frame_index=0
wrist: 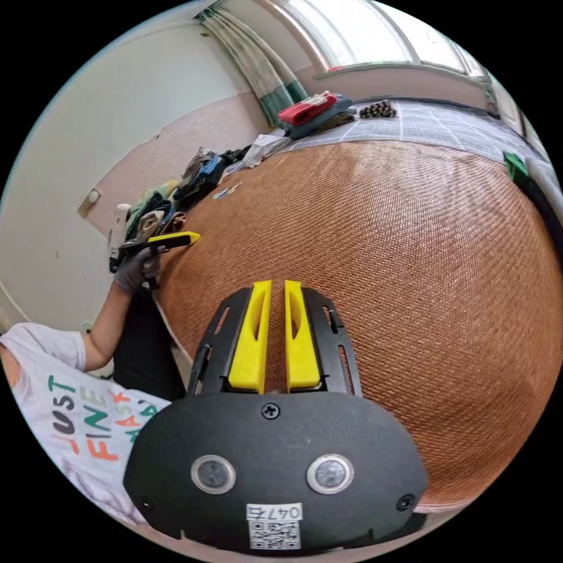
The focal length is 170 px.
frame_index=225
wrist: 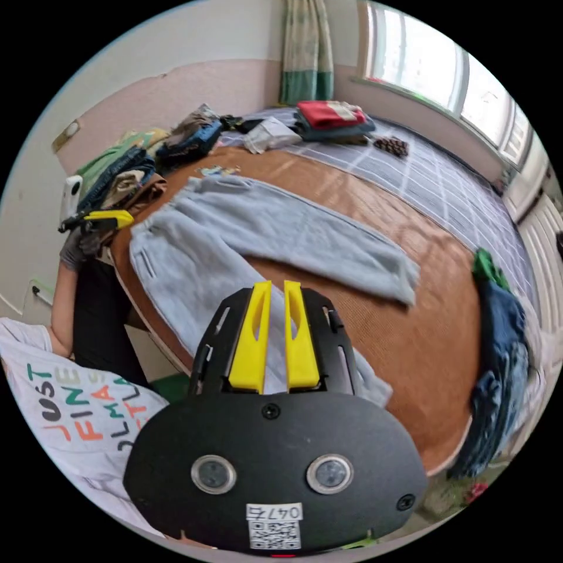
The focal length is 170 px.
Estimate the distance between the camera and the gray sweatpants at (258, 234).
31.9 centimetres

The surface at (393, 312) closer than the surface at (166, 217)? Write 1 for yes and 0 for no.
1

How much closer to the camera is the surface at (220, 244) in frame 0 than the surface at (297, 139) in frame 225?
18.8 centimetres

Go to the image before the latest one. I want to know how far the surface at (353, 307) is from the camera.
15.3 centimetres

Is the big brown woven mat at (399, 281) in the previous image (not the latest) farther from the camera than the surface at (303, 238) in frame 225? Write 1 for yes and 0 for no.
0

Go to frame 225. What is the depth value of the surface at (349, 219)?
34.2 centimetres

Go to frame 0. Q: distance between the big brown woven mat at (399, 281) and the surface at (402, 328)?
4.8 centimetres

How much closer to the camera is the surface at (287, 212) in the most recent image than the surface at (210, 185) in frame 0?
29.1 centimetres

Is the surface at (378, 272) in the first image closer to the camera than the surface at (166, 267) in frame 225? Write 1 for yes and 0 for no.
1

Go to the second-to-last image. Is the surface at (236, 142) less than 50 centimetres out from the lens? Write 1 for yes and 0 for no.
0

